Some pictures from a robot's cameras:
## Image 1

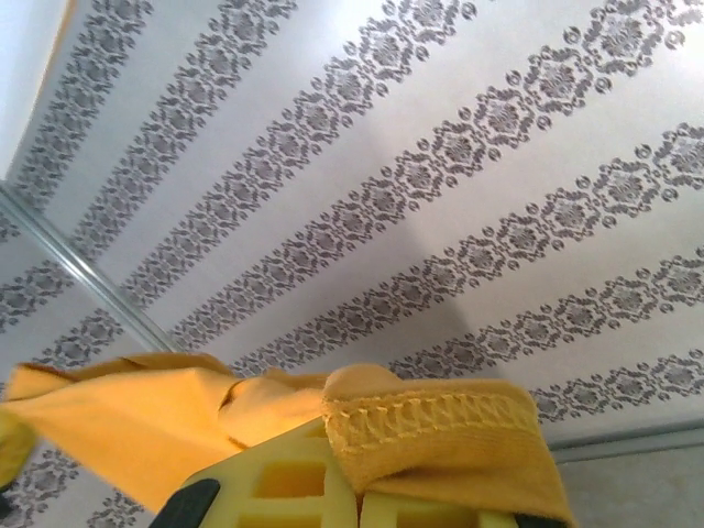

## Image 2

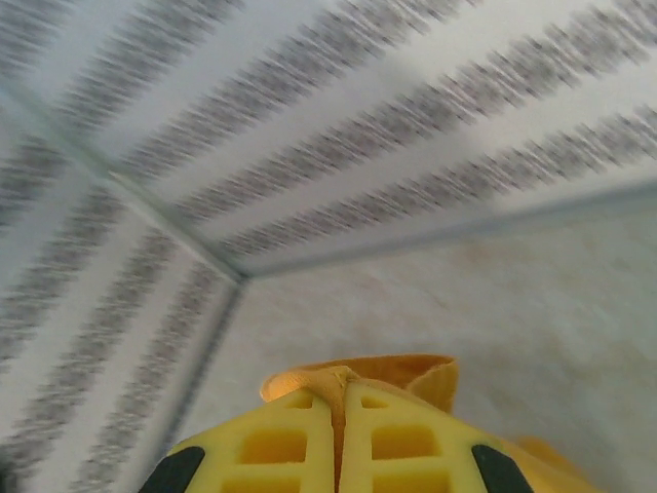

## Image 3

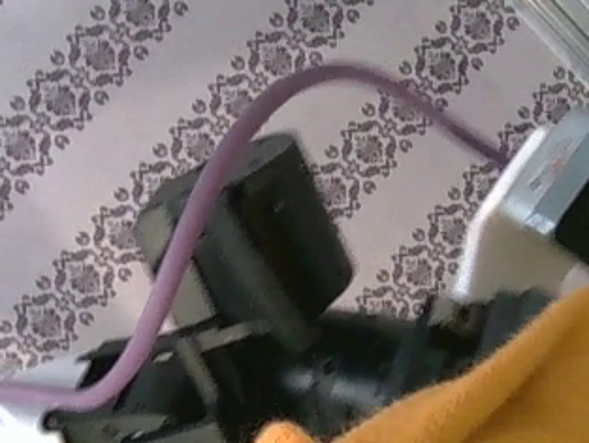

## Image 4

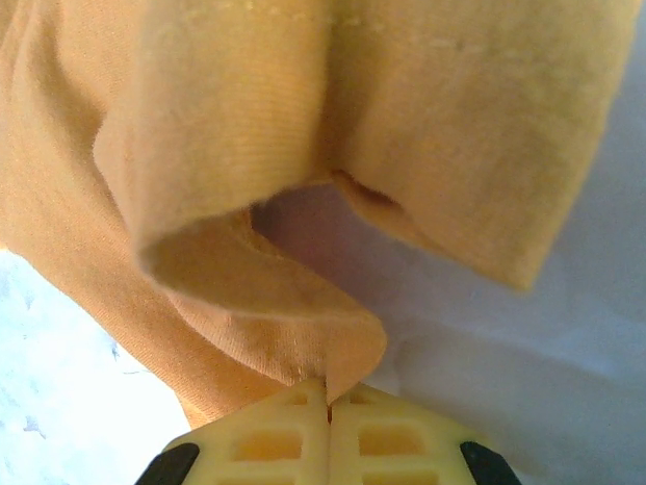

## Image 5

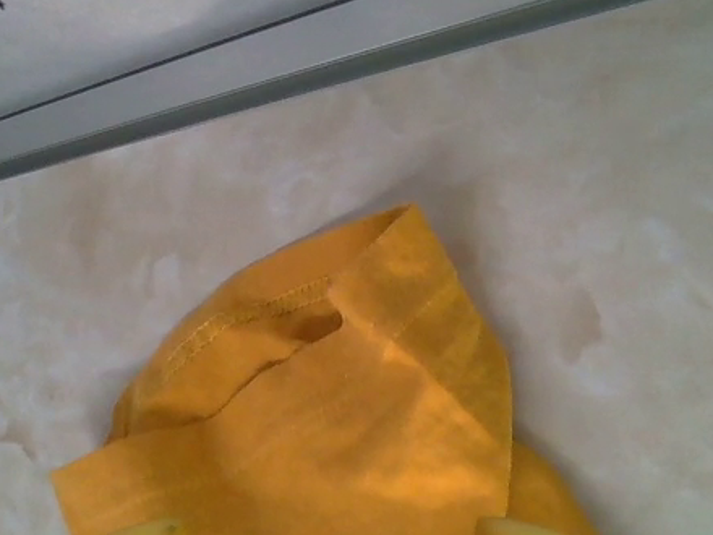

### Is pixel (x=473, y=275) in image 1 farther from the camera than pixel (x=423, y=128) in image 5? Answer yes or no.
Yes

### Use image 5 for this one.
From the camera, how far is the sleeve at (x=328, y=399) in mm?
188 millimeters

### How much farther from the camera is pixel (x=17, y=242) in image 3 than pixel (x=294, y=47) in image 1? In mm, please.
223 millimeters

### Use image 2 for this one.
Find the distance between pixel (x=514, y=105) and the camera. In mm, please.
486 millimeters

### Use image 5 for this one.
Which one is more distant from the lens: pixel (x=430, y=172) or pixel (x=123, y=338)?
Pixel (x=123, y=338)

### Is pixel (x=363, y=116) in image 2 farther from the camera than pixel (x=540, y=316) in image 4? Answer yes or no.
Yes

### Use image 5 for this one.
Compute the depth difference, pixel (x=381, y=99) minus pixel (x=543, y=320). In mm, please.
28 millimeters

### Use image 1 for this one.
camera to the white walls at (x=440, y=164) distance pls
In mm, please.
511 millimeters

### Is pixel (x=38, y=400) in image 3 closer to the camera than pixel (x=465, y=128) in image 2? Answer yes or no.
Yes

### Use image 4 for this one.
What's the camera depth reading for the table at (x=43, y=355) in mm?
173 millimeters

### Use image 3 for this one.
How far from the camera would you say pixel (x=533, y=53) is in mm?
838 millimeters

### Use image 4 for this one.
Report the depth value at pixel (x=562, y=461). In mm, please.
69 millimeters

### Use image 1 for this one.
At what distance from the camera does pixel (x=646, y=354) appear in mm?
546 millimeters

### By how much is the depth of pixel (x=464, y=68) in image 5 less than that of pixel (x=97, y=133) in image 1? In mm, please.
490 millimeters

